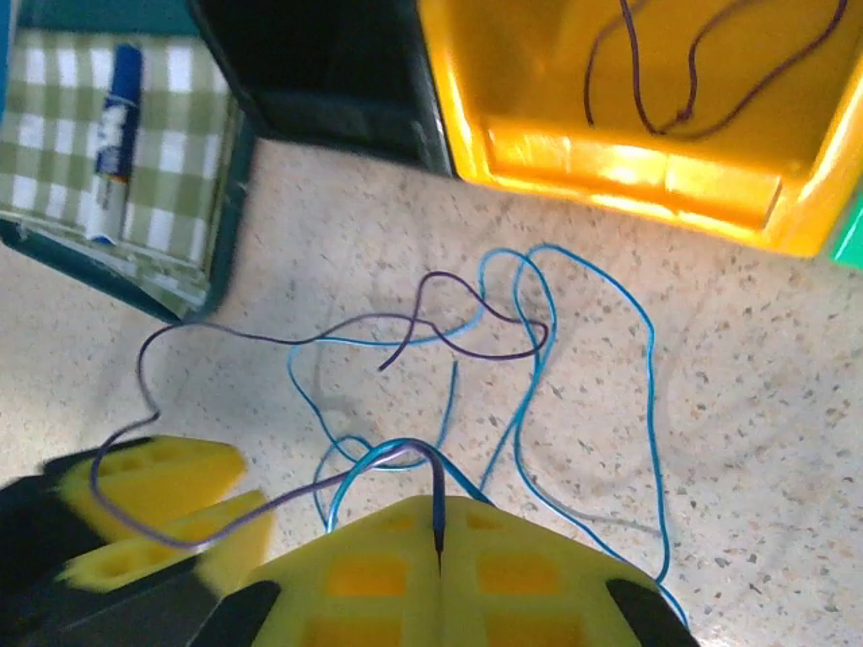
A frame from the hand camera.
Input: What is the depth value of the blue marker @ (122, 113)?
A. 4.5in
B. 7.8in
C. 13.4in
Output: C
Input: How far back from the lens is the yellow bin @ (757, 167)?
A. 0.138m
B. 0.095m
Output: A
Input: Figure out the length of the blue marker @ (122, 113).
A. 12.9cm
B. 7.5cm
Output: A
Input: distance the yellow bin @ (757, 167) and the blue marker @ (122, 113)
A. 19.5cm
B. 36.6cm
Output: B
